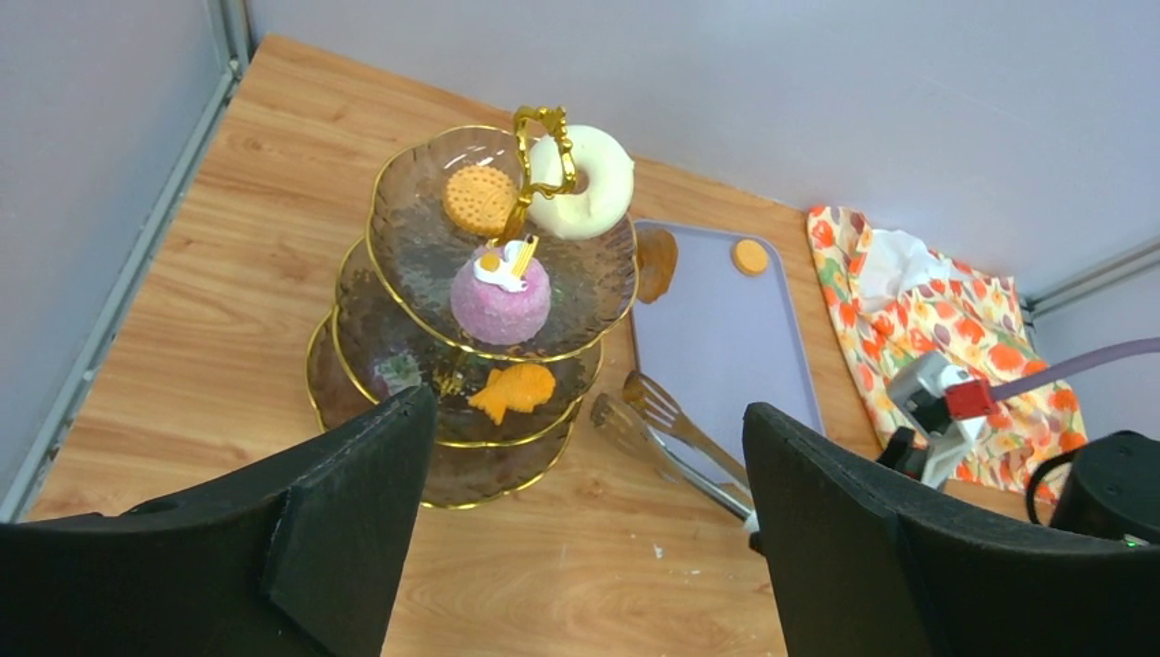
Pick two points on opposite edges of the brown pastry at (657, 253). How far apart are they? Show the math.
True size ~ 8.6 cm
Opposite edges: (657, 227), (657, 299)
Size in the image = 299 - 227 = 72 px
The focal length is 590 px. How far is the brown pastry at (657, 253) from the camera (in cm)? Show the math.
Depth = focal length * true size / size in the image = 590 * 8.6 / 72 = 70.5 cm
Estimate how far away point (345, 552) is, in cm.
9.7
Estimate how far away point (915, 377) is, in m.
0.321
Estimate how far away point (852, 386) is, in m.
0.721
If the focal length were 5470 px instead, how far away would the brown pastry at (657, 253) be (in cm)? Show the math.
Depth = focal length * true size / size in the image = 5470 * 8.6 / 72 = 653.4 cm
